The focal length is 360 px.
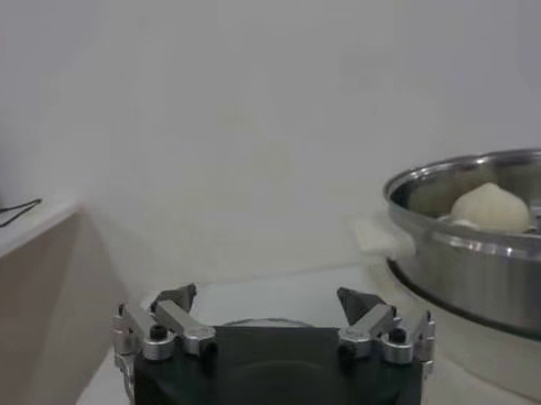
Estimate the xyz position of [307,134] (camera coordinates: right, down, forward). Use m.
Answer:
(0.062, -0.115, 0.619)

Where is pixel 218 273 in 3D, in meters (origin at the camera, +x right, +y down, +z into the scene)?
(-0.100, 0.135, 0.689)

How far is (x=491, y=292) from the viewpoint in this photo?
252mm

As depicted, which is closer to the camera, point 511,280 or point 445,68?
point 511,280

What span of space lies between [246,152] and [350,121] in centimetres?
18.4

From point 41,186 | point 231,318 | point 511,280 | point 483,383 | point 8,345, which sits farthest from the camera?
point 8,345

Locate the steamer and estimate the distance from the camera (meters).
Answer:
(495, 259), 0.243 meters

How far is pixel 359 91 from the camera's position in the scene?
1.971 feet

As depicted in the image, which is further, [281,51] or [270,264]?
[270,264]

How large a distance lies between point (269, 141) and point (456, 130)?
0.32m

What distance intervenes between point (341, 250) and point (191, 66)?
415 millimetres

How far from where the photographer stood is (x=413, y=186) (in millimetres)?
411

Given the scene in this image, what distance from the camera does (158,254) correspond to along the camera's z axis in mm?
679

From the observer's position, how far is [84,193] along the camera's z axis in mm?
645

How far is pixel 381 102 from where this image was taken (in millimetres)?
606

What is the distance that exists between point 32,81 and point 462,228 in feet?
2.21

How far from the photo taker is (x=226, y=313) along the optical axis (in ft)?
1.94

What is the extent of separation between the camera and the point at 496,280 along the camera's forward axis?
247 millimetres
